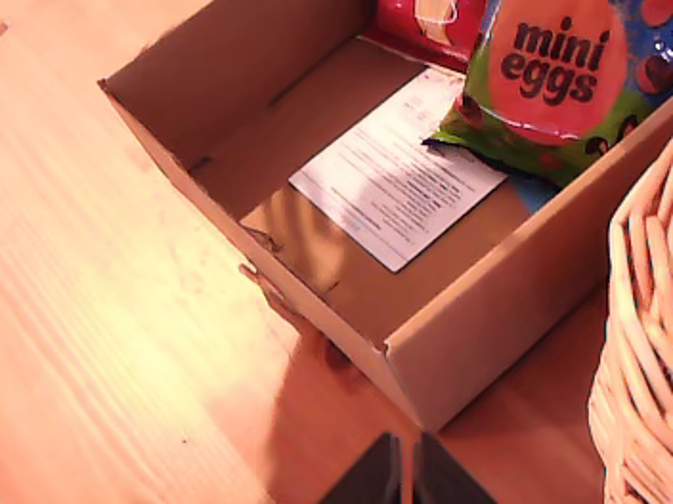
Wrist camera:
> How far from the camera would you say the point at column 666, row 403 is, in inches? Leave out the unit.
7
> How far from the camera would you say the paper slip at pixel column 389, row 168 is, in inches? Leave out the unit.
16
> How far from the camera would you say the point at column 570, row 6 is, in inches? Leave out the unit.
13
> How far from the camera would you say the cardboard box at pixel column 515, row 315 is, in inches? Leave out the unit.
12
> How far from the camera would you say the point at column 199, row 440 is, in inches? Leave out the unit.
14
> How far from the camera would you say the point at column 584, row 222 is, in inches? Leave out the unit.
11
